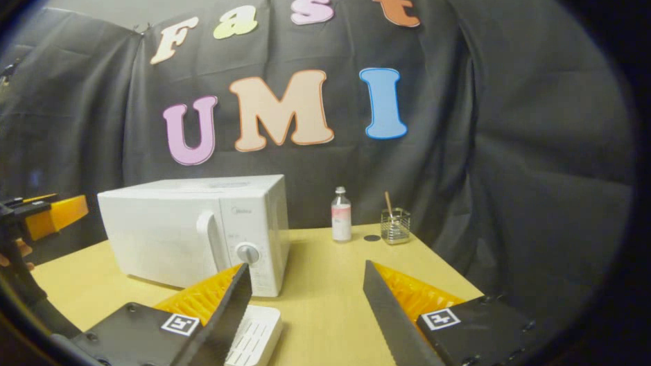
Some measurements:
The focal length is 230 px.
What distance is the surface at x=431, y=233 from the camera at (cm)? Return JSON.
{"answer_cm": 83.1}
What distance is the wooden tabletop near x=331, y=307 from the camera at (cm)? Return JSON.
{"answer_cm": 35.6}
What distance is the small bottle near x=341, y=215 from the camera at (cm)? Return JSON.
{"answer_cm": 66.7}
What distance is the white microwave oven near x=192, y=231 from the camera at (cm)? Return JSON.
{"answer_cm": 33.4}
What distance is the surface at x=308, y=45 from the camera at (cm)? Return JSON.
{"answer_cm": 71.3}
